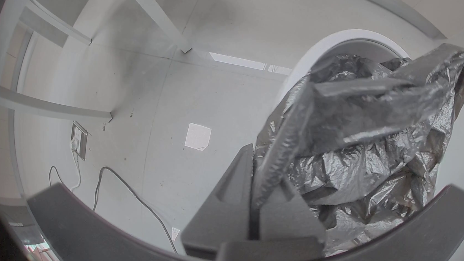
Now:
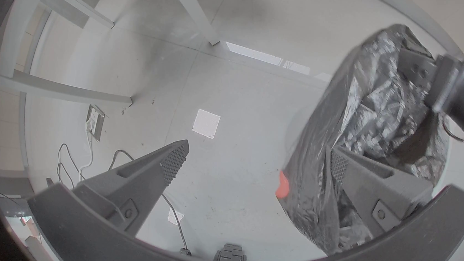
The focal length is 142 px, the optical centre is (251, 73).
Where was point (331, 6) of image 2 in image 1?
[301, 3]
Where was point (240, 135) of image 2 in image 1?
[219, 140]
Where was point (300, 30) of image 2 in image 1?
[271, 30]
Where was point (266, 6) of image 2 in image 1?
[236, 10]
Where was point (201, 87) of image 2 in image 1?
[176, 95]
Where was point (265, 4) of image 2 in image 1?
[235, 8]
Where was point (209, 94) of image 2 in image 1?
[185, 102]
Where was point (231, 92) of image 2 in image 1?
[206, 97]
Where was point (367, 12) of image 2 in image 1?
[338, 6]
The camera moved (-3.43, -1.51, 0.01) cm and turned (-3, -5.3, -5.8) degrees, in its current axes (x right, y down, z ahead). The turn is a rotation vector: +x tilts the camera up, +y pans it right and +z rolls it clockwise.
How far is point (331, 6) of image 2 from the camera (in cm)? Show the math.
In image 1: (301, 3)
Lens distortion: too large to triangulate
Depth ≈ 42.1 cm
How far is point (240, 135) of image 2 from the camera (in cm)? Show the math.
In image 1: (219, 140)
Lens distortion: too large to triangulate
Depth ≈ 33.3 cm
